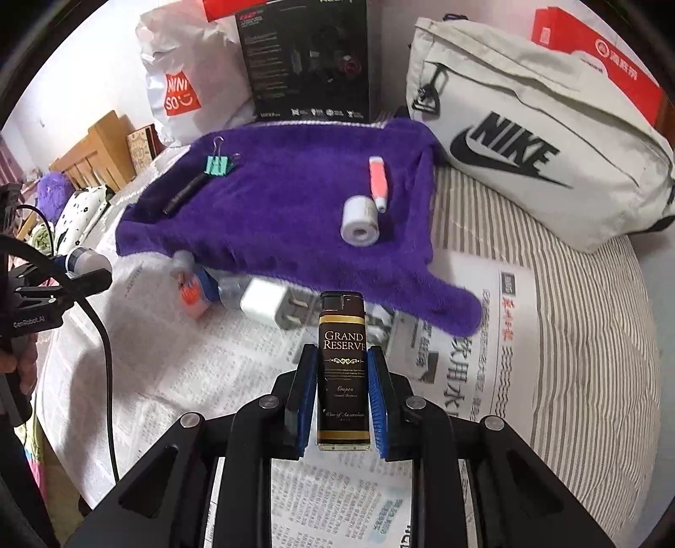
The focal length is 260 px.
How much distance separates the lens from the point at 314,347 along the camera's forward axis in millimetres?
118

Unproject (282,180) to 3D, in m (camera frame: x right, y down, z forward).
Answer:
(-0.069, -0.123, 0.275)

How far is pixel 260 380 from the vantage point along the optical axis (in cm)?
16.5

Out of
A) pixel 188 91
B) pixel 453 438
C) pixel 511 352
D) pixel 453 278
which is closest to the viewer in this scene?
pixel 453 438

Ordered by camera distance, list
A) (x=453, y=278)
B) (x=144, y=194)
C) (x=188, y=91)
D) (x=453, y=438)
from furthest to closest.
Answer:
(x=188, y=91) > (x=144, y=194) > (x=453, y=278) > (x=453, y=438)

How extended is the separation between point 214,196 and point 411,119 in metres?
0.259

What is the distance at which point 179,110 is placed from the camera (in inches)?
11.98

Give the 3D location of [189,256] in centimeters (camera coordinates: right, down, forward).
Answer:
(-14.2, -2.8, 20.9)

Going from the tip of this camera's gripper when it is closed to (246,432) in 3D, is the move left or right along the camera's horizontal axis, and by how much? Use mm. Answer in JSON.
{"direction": "left", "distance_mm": 29}

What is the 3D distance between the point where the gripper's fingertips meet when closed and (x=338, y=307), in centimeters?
2.7

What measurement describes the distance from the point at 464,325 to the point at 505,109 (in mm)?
220

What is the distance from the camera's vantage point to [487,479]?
0.049 metres

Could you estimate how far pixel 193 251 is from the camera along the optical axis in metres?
0.209

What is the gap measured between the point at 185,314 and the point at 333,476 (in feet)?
0.573

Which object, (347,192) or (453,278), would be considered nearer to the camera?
(453,278)

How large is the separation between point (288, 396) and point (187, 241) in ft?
0.604

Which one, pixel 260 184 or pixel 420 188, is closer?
pixel 420 188

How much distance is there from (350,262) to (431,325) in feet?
0.242

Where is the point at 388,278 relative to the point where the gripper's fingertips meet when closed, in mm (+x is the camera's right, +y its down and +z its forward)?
(28, -42, 34)

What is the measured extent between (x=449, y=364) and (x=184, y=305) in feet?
0.675

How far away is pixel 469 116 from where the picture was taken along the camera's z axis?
0.684 feet

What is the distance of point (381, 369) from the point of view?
0.100 meters

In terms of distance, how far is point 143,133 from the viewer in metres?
0.532

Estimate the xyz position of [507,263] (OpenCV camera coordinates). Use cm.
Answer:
(14.4, -2.1, 19.4)

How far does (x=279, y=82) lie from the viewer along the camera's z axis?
32.0 cm

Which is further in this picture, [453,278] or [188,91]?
[188,91]

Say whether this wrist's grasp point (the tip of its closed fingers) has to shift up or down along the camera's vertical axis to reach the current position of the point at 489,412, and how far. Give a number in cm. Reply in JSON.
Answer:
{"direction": "down", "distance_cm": 4.7}
